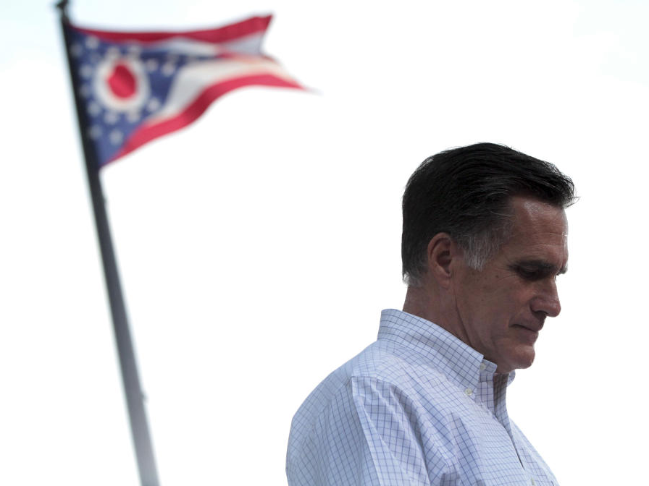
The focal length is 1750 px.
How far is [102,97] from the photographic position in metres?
8.34

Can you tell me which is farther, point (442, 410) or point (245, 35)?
point (245, 35)

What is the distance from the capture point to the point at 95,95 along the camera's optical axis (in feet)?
27.3

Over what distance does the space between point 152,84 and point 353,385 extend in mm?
4877

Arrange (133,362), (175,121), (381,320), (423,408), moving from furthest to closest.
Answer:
(175,121), (133,362), (381,320), (423,408)

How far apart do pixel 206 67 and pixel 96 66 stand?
2.07 feet

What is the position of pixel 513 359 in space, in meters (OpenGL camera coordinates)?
(0.51, -0.31, -4.73)

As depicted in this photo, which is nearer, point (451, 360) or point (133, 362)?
point (451, 360)

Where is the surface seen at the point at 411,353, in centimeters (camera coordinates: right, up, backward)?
(22, -29, -454)

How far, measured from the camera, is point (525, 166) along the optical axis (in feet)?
16.3

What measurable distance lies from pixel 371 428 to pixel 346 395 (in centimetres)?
23

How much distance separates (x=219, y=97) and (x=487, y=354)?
4.21 metres

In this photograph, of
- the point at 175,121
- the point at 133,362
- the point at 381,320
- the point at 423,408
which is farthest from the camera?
the point at 175,121

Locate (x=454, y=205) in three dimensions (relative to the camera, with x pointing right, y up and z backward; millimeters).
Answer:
(361, 106, -4875)

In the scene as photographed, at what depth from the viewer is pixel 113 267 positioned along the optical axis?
7550mm

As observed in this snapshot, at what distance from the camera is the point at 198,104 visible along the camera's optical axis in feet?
28.5

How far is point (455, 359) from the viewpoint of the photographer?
458 cm

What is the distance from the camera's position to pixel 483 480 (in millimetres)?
3928

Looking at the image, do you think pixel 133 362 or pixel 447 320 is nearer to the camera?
pixel 447 320

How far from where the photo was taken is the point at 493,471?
13.2 ft

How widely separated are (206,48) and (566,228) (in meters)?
4.26

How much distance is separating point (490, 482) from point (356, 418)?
35 cm

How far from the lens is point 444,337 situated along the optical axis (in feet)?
15.1
